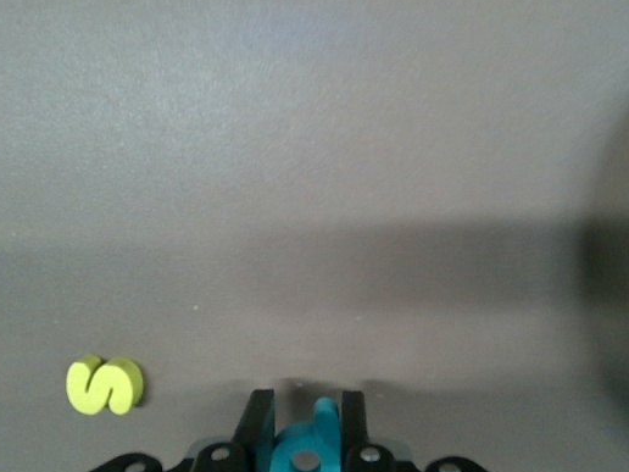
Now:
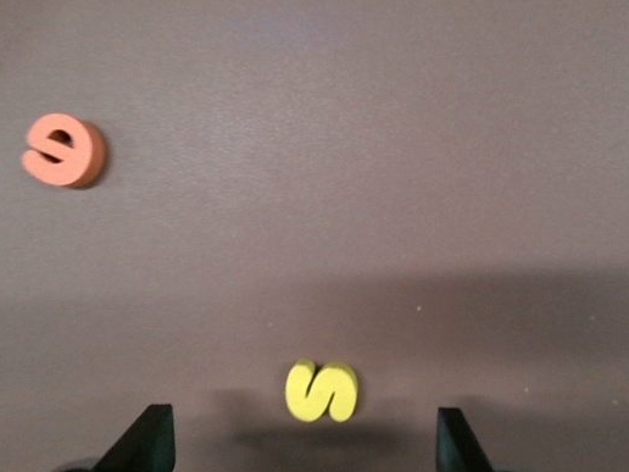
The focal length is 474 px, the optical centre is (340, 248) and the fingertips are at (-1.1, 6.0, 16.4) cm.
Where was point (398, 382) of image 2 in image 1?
[180, 375]
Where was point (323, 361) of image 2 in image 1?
[108, 356]
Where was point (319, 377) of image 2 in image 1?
[98, 373]
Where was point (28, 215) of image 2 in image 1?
out of view
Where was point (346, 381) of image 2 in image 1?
[124, 377]
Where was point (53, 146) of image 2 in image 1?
out of view
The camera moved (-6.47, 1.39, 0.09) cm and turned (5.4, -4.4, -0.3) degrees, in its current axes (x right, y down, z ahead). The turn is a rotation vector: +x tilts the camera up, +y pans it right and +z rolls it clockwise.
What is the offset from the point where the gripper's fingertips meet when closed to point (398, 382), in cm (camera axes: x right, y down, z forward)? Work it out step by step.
Same point in image 1: (180, 375)
Lens distortion: small
Without the rotation = (180, 375) rotated by (-5.4, 4.4, 0.3) degrees = (215, 420)
Shift in x = 215 − 398 = -183 px
Pixels from centre = 215 − 340 = -125 px
Depth = (focal length × move right − pixels from centre × move ahead) ÷ shift = (474 × (-6.47) − (-125) × 0.09) ÷ (-183) = (-3066.78 − (-11.25)) ÷ (-183) = -3055.53 ÷ (-183) = 16.7 cm
Right of the camera = (x − centre x) × depth ÷ focal length = (398 − 340) × 16.7 ÷ 474 = 2.0 cm
Down from the camera = (y − centre y) × depth ÷ focal length = (382 − 248) × 16.7 ÷ 474 = 4.7 cm
From the fingertips = (right, down, depth) − fingertips = (2.0, 4.7, 16.7) − (-1.1, 6.0, 16.4) = (3.1, -1.3, 0.3) cm
If I closed now, would that point be between the fingertips? maybe
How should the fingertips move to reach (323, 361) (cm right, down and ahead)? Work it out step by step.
Same point in image 1: (108, 356)
Lens distortion: small
Without the rotation = (108, 356) rotated by (-5.4, 4.4, 0.3) degrees = (146, 398)
Shift in x = 146 − 323 = -177 px
Pixels from centre = 146 − 340 = -194 px
Depth = (focal length × move right − pixels from centre × move ahead) ÷ shift = (474 × (-6.47) − (-194) × 0.09) ÷ (-177) = (-3066.78 − (-17.46)) ÷ (-177) = -3049.32 ÷ (-177) = 17.2 cm
Right of the camera = (x − centre x) × depth ÷ focal length = (323 − 340) × 17.2 ÷ 474 = -0.6 cm
Down from the camera = (y − centre y) × depth ÷ focal length = (361 − 248) × 17.2 ÷ 474 = 4.1 cm
From the fingertips = (right, down, depth) − fingertips = (-0.6, 4.1, 17.2) − (-1.1, 6.0, 16.4) = (0.5, -1.9, 0.8) cm
If I closed now, would that point be between the fingertips? maybe
